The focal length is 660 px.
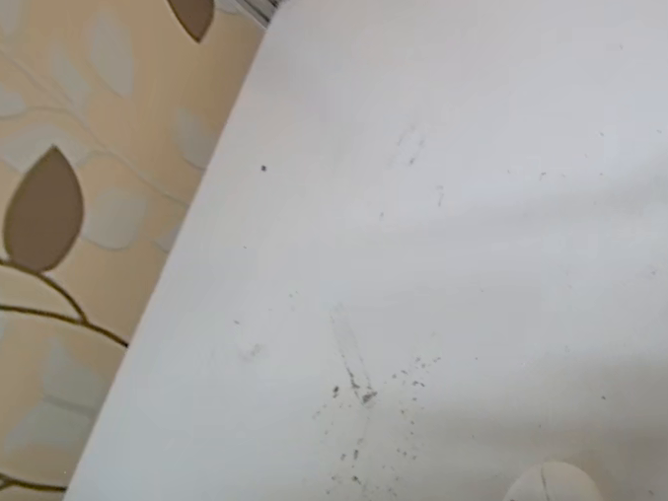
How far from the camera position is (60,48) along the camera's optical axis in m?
0.775

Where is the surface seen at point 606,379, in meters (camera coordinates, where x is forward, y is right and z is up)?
(0.281, 0.122, -0.054)

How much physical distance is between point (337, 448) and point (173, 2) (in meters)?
0.593

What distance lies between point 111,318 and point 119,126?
0.182m

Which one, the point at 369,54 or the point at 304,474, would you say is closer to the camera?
the point at 304,474

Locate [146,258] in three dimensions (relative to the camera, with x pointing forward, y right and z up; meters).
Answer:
(0.792, -0.176, -0.012)

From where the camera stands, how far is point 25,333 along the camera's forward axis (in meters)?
0.721

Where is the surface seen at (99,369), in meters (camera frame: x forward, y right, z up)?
(0.750, -0.210, -0.112)

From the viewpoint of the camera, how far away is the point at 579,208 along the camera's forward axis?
0.342m

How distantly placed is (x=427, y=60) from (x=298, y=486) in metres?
0.313

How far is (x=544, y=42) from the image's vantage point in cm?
43.7

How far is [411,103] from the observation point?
0.524 metres

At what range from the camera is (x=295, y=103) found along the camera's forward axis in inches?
26.93

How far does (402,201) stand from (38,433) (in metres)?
0.428

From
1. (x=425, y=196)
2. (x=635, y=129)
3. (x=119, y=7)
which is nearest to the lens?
(x=635, y=129)

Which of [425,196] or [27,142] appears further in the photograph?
[27,142]

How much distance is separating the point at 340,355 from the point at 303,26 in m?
0.422

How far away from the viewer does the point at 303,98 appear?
674 millimetres

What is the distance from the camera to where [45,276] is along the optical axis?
0.737 m

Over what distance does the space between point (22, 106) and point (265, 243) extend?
288 millimetres

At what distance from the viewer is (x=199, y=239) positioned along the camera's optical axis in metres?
0.691

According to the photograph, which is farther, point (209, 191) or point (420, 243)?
point (209, 191)

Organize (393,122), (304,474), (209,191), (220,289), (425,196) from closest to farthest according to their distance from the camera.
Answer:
(304,474), (425,196), (393,122), (220,289), (209,191)
